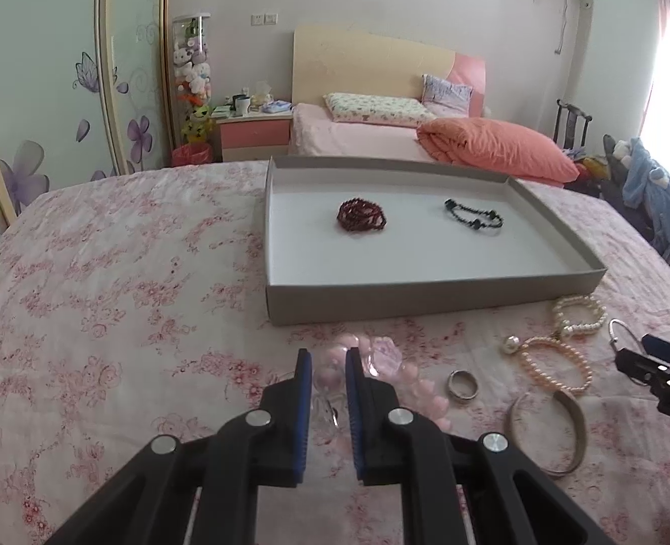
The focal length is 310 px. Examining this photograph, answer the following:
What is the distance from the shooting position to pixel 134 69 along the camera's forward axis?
1.146 metres

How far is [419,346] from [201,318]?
0.474 feet

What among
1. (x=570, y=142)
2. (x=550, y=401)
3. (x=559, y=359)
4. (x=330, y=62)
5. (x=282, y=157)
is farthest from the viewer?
(x=570, y=142)

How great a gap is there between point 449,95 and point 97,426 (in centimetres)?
241.8

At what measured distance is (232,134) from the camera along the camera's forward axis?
170.5 centimetres

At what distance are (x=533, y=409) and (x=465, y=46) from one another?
2633mm

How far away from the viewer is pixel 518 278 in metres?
0.199

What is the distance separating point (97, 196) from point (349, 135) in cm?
133.9

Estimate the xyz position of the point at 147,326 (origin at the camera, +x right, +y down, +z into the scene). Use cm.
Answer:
(-12.8, 3.6, 18.2)

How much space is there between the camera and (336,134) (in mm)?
1456

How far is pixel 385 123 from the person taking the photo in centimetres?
167.2

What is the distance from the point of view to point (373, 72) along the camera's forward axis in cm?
183.2

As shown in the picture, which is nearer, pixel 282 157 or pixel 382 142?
pixel 282 157

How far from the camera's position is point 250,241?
0.851 ft

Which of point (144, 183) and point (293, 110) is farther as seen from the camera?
point (293, 110)

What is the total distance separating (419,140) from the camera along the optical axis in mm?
1493

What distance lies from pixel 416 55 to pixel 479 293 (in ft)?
7.479

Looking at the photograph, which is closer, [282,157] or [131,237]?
[131,237]

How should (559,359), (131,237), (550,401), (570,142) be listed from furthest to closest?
(570,142) > (131,237) > (559,359) > (550,401)

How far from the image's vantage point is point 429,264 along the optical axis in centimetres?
25.5

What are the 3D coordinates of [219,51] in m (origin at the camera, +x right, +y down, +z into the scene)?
(-0.765, -1.499, 1.599)

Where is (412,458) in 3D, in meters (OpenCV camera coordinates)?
(0.018, 0.043, 0.061)

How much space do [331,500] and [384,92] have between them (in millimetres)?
2312
